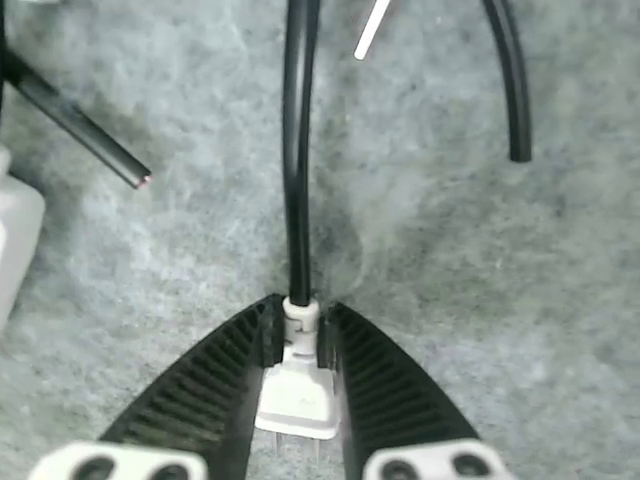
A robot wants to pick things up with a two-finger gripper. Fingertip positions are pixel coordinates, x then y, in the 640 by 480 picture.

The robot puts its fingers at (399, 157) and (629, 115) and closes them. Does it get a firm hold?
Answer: Yes

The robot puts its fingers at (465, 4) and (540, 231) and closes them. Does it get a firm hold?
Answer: No

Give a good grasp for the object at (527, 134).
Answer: [[424, 137], [606, 84]]

